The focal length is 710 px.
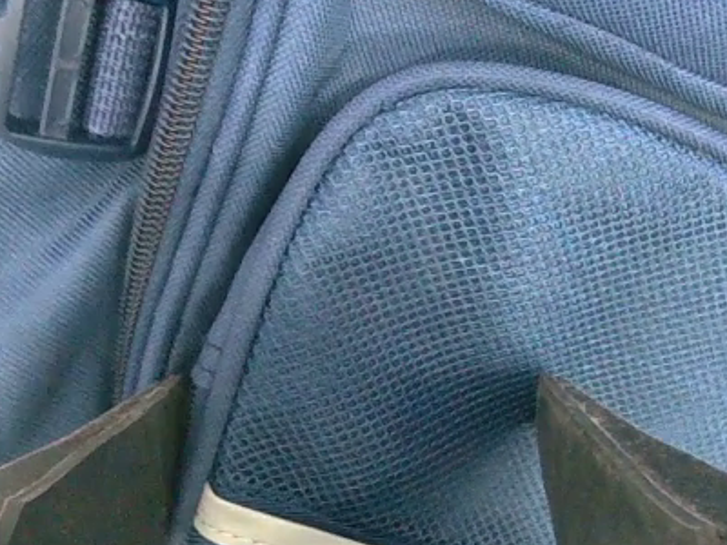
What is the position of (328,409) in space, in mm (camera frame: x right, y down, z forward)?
(-6, 25, 130)

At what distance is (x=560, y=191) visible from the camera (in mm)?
120

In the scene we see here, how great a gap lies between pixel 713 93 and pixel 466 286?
0.06 metres

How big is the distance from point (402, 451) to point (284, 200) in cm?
5.2

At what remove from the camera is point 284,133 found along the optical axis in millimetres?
122

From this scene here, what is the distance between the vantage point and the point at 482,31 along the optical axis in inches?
4.80

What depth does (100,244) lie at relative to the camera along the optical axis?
0.14 m

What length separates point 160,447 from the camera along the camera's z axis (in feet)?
0.42

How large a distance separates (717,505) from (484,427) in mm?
59

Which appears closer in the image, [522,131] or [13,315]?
[522,131]

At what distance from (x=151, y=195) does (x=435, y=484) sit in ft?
0.24

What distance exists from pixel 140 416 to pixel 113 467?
1.4cm

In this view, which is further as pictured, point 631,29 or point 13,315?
point 13,315

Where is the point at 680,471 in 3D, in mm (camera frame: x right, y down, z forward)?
(42, 26, 90)

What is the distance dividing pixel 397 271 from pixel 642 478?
53 mm

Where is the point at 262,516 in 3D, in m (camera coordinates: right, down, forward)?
(-0.018, 0.045, 0.128)

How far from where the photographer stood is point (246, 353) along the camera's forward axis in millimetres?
127

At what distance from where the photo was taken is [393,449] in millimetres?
133

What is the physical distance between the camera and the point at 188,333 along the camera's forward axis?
135 mm

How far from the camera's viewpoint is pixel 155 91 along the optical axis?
125mm
